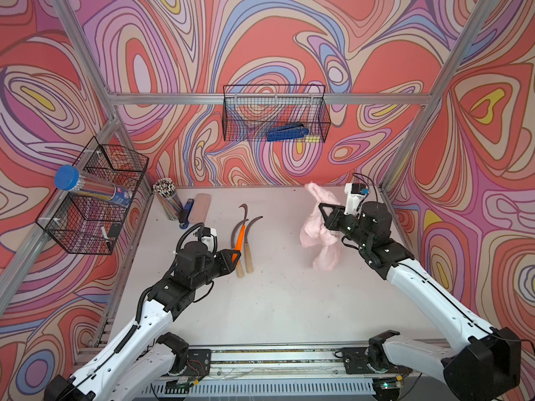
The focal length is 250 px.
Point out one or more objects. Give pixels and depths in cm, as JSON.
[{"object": "blue tool in basket", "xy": [299, 131], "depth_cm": 87.5}, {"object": "clear tube blue cap", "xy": [67, 177], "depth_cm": 63.5}, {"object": "yellow item in basket", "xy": [309, 139], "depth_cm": 86.0}, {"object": "blue stapler", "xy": [189, 203], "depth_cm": 111.7}, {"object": "cup of pencils", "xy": [165, 189], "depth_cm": 96.6}]
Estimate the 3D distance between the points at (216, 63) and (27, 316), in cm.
90.7
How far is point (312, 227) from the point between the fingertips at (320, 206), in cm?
7.8
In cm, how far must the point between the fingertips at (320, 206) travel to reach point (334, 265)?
20.2
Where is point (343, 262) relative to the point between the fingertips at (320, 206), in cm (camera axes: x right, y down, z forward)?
9.6, 18.7, 5.8
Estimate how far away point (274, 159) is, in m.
1.148
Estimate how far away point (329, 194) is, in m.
0.756
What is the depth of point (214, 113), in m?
0.971
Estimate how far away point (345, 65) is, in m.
0.851
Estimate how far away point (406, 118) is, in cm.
98.6
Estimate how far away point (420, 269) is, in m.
0.520
